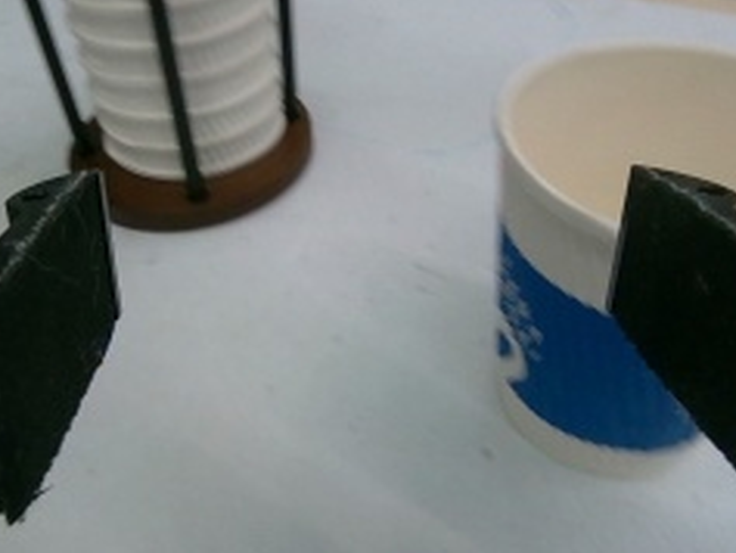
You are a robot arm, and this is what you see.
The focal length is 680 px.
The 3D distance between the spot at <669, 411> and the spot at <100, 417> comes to 15.4cm.
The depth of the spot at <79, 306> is 9.3cm.
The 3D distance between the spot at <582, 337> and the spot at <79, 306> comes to 10.6cm.
